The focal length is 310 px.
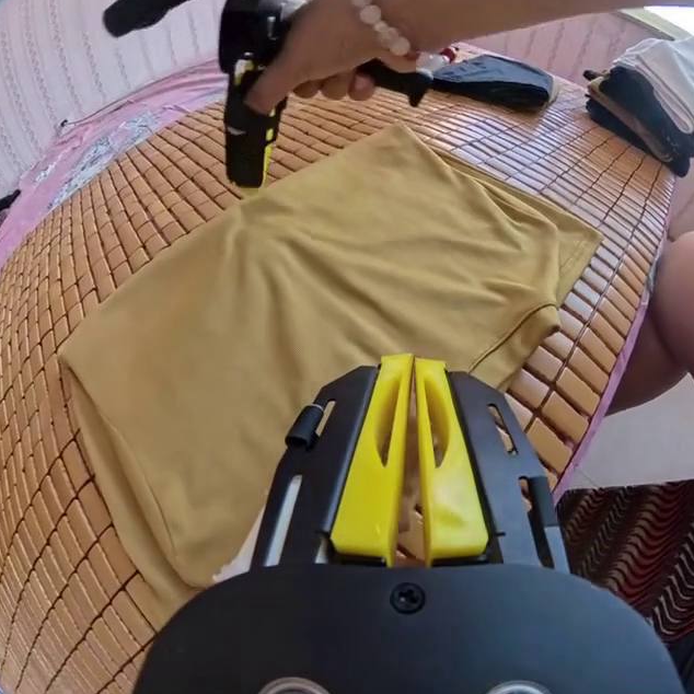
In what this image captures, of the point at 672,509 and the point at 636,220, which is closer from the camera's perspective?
the point at 672,509

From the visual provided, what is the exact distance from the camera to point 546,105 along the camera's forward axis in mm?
439

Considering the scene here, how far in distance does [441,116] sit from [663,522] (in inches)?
25.79

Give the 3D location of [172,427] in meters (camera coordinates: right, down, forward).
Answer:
(-0.123, 0.053, 0.196)

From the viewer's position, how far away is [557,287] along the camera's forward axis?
213mm

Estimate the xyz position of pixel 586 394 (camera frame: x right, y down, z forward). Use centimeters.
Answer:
(16.6, 3.4, 17.0)

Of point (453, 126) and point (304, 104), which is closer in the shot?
point (453, 126)

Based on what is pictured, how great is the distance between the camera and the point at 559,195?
0.915 ft

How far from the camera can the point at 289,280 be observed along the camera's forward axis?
0.794 ft

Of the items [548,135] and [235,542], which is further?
[548,135]

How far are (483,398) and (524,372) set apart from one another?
12.0cm

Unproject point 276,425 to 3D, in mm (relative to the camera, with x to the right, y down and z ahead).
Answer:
(-45, 48, 189)

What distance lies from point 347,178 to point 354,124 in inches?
6.60

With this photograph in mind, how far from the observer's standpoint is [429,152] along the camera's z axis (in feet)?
0.99

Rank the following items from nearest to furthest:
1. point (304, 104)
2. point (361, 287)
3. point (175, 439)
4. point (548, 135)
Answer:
point (175, 439) → point (361, 287) → point (548, 135) → point (304, 104)

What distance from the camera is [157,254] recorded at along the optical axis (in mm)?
286

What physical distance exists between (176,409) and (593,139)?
72.3 cm

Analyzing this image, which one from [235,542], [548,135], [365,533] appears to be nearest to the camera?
[365,533]

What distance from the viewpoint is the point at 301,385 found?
199mm

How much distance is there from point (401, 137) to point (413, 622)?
1.356 feet

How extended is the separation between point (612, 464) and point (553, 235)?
99.0cm

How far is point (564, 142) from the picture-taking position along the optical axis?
0.35m

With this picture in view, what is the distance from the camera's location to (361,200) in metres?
0.28
